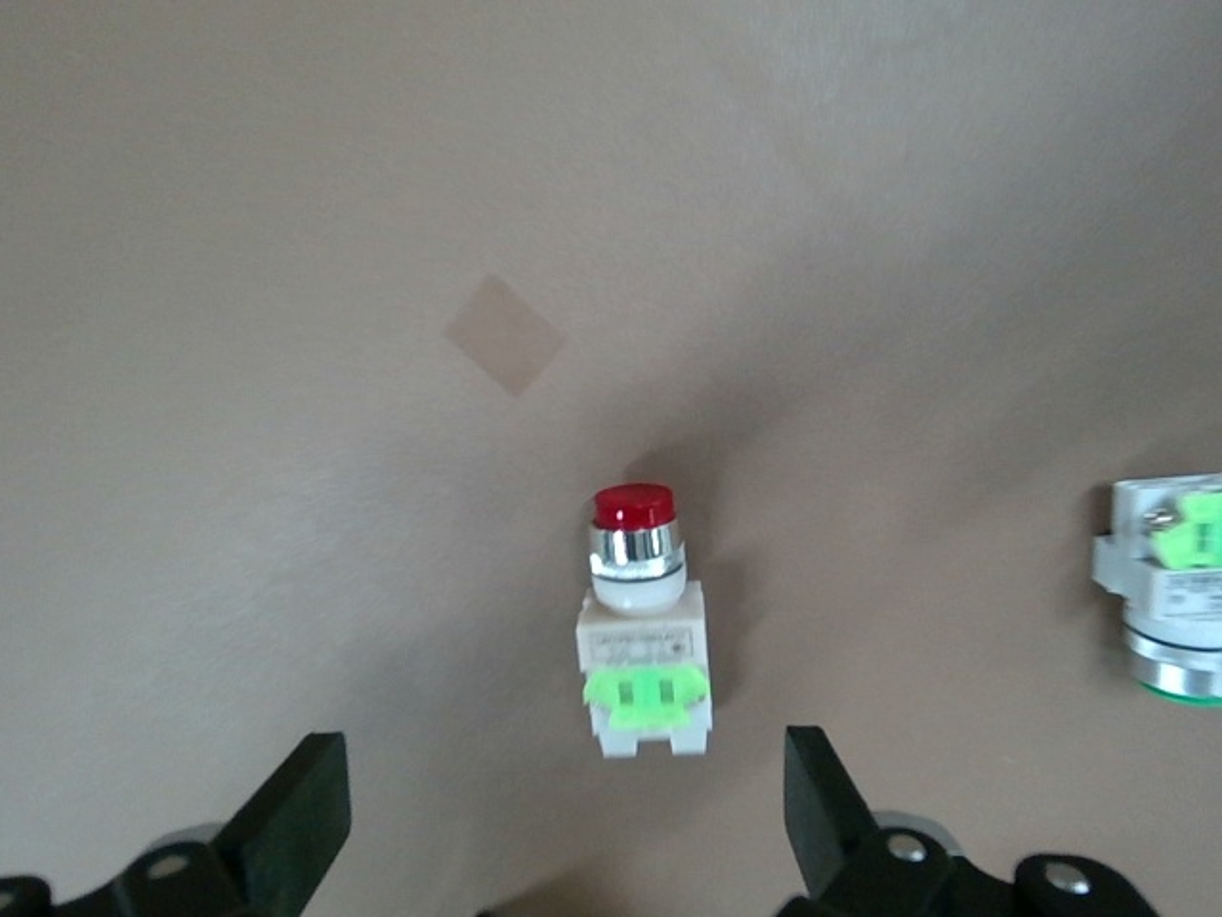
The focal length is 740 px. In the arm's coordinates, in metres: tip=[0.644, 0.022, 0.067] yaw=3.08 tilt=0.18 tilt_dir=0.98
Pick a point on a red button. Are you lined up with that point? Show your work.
Red button: pixel (644, 619)
Spot straight below the gripper: (596, 643)
Error right in the picture: about 0.014 m
Error up in the picture: about 0.006 m
Picture right, in the arm's axes = (cos(yaw), sin(yaw)) = (cos(3.08), sin(3.08)) = (-0.998, 0.062)
Picture up, in the arm's axes = (-sin(yaw), cos(yaw)) = (-0.062, -0.998)
Move = error right * picture right + error up * picture up = 0.014 * (-0.998, 0.062) + 0.006 * (-0.062, -0.998) = (-0.014, -0.005) m
New position = tip + move = (0.644, 0.022) + (-0.014, -0.005) = (0.630, 0.017) m
Length of the move = sqrt((-0.014)^2 + (-0.005)^2) = 0.015 m
Lined up (within 0.02 m)? 0.015 < 0.02, so yes
